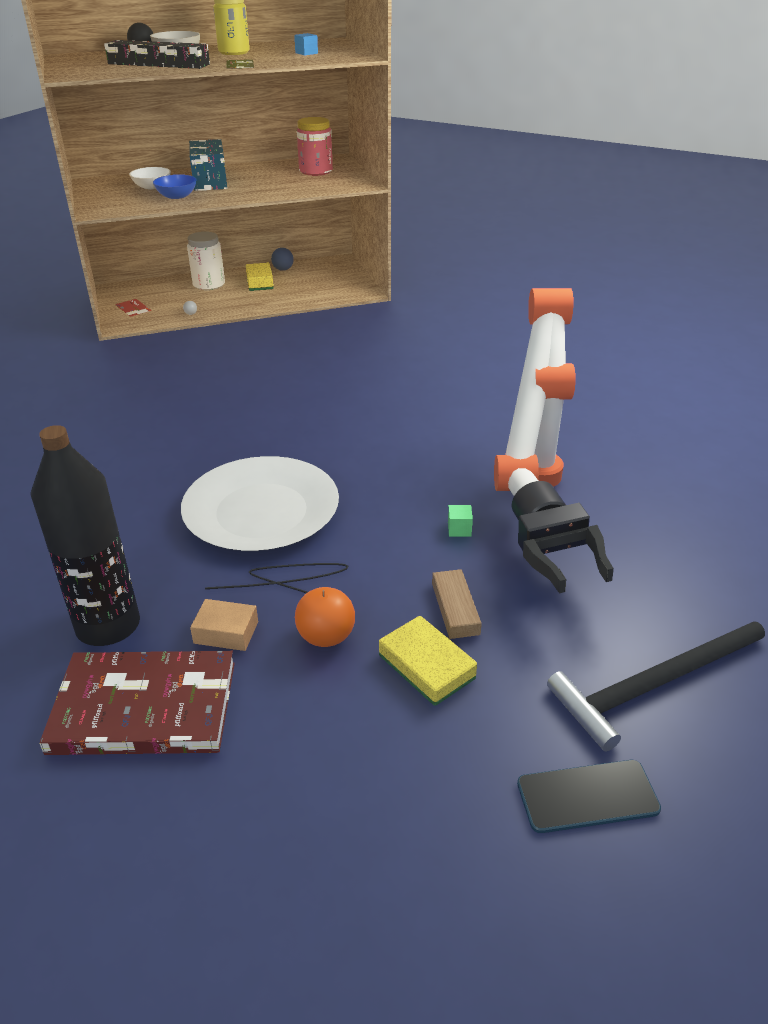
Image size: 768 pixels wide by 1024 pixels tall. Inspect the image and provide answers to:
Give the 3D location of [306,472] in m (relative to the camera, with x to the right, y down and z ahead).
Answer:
(-0.131, -0.067, 1.426)

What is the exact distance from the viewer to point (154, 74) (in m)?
1.611

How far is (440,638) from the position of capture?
110.2 cm

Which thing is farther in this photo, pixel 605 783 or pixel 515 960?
pixel 605 783

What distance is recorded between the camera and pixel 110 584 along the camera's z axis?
1085mm

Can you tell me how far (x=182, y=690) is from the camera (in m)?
1.044

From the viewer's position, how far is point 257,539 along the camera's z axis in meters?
1.304

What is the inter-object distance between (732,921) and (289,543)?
74.3cm

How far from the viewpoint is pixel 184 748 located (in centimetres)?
99.2

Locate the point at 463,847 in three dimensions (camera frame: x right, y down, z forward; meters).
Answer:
(0.085, 0.358, 0.900)

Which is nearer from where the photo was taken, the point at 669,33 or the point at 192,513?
the point at 192,513

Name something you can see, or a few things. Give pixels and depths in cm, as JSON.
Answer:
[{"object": "phone", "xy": [587, 796], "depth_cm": 94.0}, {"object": "hammer", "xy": [643, 682], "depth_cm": 105.0}]

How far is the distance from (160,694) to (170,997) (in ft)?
1.148

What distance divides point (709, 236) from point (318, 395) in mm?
1366

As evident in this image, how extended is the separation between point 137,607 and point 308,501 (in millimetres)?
340

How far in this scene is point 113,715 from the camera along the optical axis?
1013 millimetres

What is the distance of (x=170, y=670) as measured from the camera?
107.0cm

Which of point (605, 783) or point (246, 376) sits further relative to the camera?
point (246, 376)
